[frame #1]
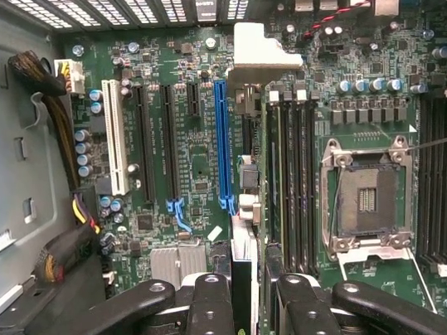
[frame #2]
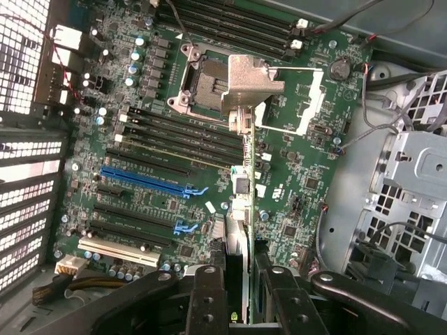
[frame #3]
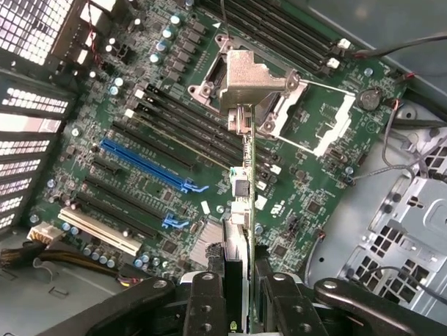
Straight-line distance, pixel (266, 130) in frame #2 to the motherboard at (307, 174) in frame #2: 6.7 centimeters.
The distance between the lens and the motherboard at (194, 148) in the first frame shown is 26.0 centimeters.
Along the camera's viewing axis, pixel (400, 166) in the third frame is 24.7 centimeters out.
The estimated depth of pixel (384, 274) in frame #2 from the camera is 24.0 centimeters.
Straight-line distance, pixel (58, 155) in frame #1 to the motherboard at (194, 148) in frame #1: 10.2 centimeters.
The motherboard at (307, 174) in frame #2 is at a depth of 30.4 centimeters.
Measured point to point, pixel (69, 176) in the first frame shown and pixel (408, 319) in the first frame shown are 24.0 centimeters apart.
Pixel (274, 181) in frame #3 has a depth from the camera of 29.1 centimeters.
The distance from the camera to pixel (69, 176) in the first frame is 25.4 centimeters.
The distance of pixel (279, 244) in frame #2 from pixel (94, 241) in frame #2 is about 20.3 centimeters.
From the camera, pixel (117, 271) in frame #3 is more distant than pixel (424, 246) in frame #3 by 4.5 centimeters.
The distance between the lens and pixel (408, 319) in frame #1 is 8.6 centimeters.
